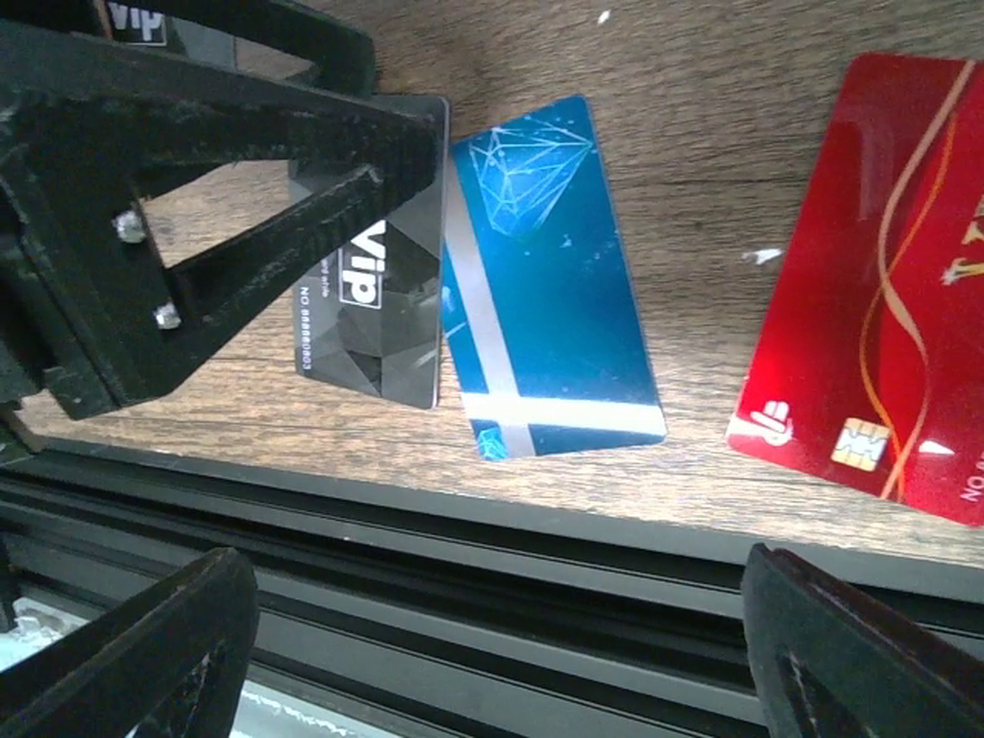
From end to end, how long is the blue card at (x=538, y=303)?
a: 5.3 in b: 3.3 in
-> b
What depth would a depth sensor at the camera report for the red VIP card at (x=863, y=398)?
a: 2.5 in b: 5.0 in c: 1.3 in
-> b
